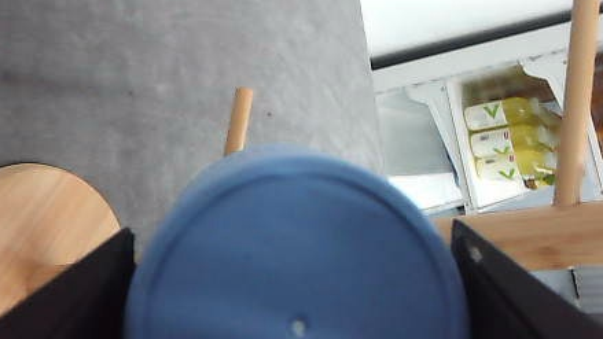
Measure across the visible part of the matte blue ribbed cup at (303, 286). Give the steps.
Actual span ≈ 5.3 cm
Edge pixels: (131, 286), (460, 286)
Span in the image = 460 - 131 = 329 px
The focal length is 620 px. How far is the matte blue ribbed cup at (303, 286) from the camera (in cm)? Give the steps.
Depth = focal length · actual span / span in the image = 620 · 5.3 / 329 = 10.0 cm
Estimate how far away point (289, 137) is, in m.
0.744
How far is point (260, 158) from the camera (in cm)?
10.2
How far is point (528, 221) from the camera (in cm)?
25.3
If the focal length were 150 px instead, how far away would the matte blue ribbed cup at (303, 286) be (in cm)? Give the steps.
Depth = focal length · actual span / span in the image = 150 · 5.3 / 329 = 2.4 cm
